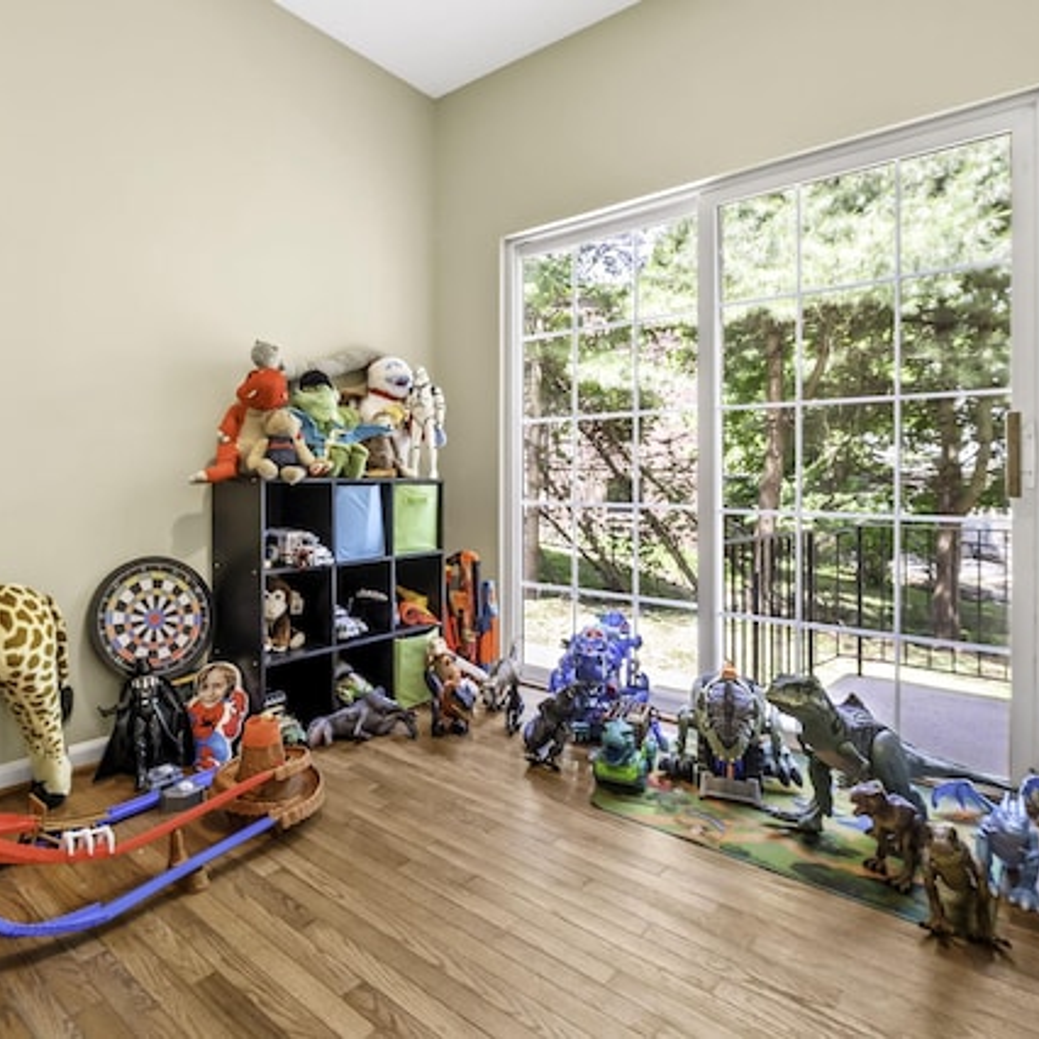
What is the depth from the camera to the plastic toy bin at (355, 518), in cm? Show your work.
Edges: (358, 483), (358, 561)
Physical size across the line of sight ≈ 30.4 cm
Apparent size = 561 - 483 = 78 px
Focal length ≈ 680 px
Depth = focal length * physical size / apparent size = 680 * 30.4 / 78 = 265.0 cm
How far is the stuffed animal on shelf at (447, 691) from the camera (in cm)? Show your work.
Edges: (443, 638), (455, 735)
Physical size across the line of sight ≈ 36.4 cm
Apparent size = sqrt((455 - 443)^2 + (735 - 638)^2) = 98 px
Depth = focal length * physical size / apparent size = 680 * 36.4 / 98 = 252.6 cm
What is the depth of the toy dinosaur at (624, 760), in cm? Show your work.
Edges: (634, 722), (615, 789)
Physical size across the line of sight ≈ 21.2 cm
Apparent size = sqrt((634 - 615)^2 + (789 - 722)^2) = 70 px
Depth = focal length * physical size / apparent size = 680 * 21.2 / 70 = 205.9 cm
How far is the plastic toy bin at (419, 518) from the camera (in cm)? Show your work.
Edges: (416, 482), (416, 553)
Physical size across the line of sight ≈ 29.9 cm
Apparent size = 553 - 482 = 71 px
Depth = focal length * physical size / apparent size = 680 * 29.9 / 71 = 286.4 cm
